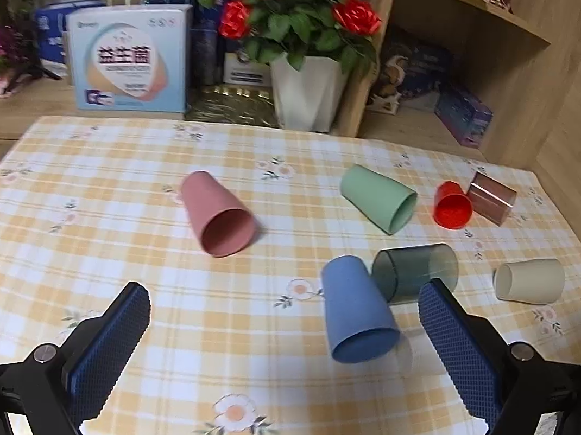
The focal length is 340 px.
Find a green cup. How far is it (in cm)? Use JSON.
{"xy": [382, 199], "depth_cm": 44.8}
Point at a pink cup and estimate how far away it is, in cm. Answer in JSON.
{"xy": [225, 226], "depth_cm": 42.4}
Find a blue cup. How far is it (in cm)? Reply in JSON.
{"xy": [361, 324], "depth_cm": 27.8}
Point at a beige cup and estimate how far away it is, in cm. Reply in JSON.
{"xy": [533, 280], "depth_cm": 35.9}
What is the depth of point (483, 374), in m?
0.064
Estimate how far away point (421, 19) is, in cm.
82.3
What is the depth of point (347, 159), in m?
0.612
